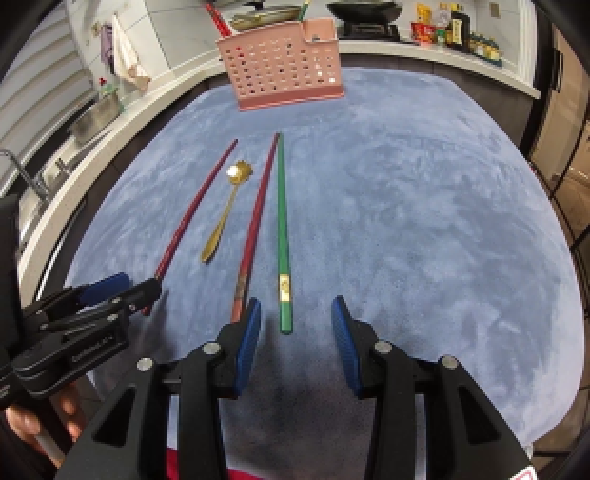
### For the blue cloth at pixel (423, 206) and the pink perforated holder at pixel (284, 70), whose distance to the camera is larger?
pink perforated holder

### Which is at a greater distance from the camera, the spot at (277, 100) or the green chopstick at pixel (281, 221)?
spot at (277, 100)

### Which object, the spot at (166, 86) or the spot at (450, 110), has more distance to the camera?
spot at (166, 86)

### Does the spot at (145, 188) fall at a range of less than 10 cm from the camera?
No

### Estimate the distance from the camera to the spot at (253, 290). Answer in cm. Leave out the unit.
16

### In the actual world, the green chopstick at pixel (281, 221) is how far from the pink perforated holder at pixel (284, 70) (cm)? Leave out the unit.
27

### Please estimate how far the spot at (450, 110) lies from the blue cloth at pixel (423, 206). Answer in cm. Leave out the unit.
25

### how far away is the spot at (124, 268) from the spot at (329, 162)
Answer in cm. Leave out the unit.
25

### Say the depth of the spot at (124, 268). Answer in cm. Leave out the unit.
20

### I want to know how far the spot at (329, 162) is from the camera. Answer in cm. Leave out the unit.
22

